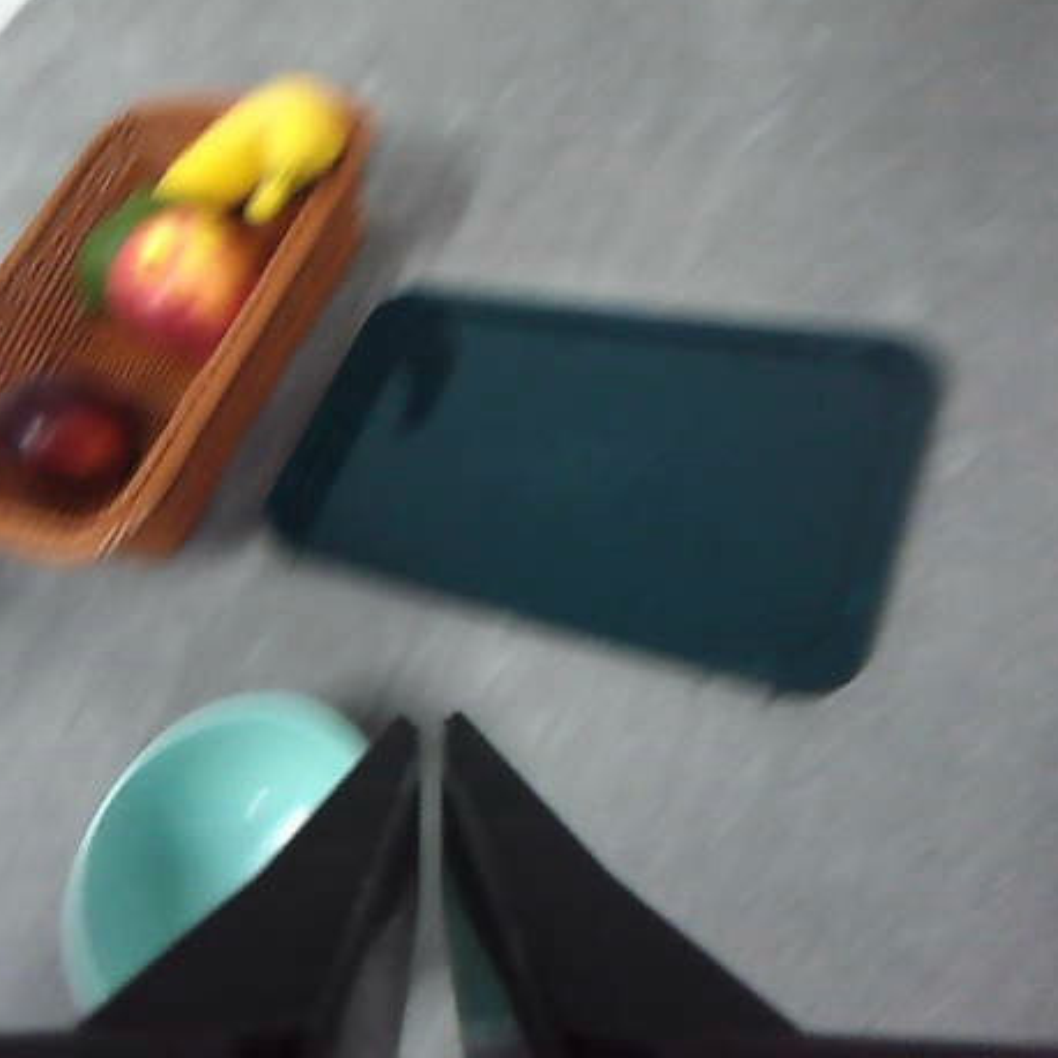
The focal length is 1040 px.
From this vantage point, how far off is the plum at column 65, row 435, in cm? 50.0 cm.
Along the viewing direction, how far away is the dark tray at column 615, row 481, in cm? 43.3 cm.
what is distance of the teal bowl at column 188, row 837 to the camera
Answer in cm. 39.2 cm.
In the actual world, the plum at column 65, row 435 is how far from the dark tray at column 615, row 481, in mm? 261 mm.
